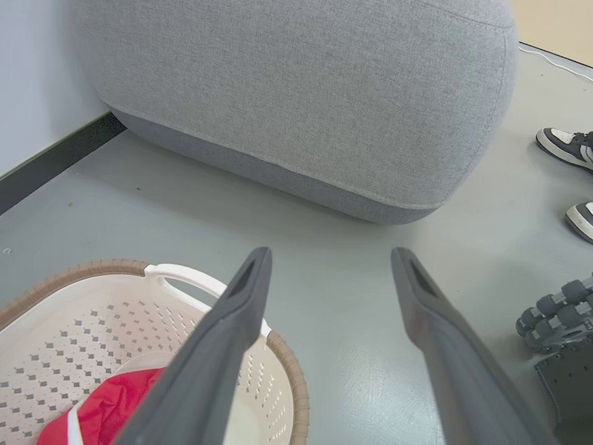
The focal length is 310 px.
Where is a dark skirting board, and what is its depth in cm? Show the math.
Position in the image: (23, 179)
Endpoints: (16, 167), (33, 191)
Span in pixels = √((33 - 16)² + (191 - 167)²) = 29 px
True span ≈ 4.2 cm
Distance = focal length × true span / span in pixels = 310 × 4.2 / 29 = 44.9 cm
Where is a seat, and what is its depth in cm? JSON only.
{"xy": [313, 93], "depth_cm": 32.4}
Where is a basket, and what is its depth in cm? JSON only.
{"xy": [127, 269], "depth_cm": 23.2}
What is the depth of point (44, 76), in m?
0.409
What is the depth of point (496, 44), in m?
0.283
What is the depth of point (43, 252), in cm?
39.5
